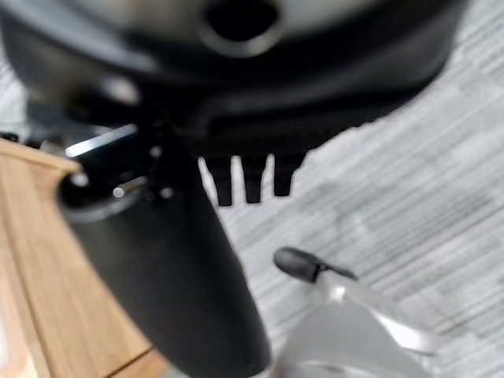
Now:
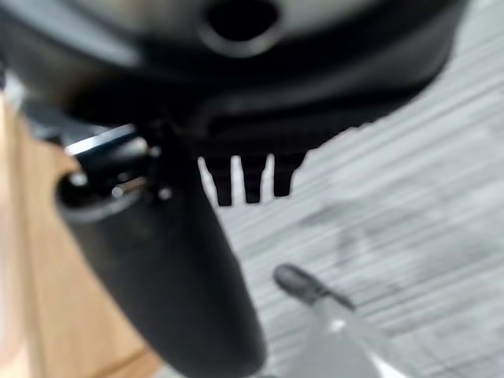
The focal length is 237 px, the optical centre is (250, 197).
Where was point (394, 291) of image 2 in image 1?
[393, 257]
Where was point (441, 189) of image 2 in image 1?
[425, 150]
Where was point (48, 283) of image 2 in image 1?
[45, 294]
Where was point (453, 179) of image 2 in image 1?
[436, 139]
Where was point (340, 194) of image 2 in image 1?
[328, 170]
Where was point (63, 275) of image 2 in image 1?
[59, 284]
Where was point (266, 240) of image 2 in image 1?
[262, 227]
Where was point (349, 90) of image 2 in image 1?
on the gripper
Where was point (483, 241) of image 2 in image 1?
[472, 195]
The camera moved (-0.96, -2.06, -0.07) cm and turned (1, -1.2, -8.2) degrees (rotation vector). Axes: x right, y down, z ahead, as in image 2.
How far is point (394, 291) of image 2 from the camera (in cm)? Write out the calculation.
Same point in image 1: (393, 257)
Lens distortion: small
Corrected for the turn = (393, 257) rotated by (-1, 1.2, 8.2) degrees = (390, 283)
Parallax in y = 283 - 291 = -8 px, too small to triangulate
Depth ~ 55.1 cm
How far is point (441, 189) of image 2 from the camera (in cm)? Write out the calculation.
Same point in image 1: (425, 150)
Lens distortion: small
Corrected for the turn = (425, 150) rotated by (-1, 1.2, 8.2) degrees = (437, 180)
Parallax in y = 180 - 189 = -9 px, too small to triangulate
Depth ~ 55.6 cm
